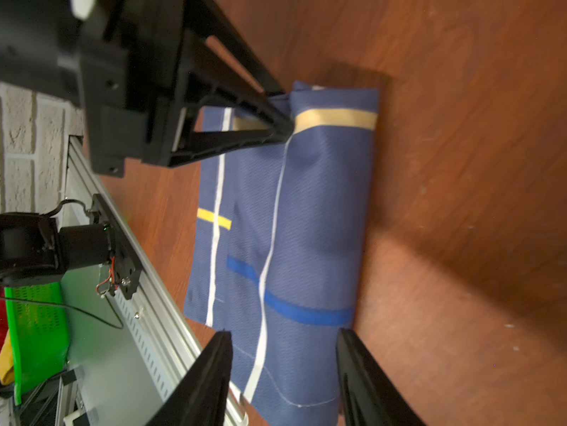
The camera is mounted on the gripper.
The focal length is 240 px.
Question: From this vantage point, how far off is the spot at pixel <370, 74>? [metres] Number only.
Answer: 0.141

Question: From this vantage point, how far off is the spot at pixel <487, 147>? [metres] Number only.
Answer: 0.113

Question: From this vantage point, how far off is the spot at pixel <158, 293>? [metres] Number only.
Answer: 0.317

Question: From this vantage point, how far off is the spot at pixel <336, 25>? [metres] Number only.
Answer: 0.152

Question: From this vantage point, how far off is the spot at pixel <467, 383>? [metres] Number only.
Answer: 0.124

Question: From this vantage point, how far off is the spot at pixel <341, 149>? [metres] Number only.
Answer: 0.128

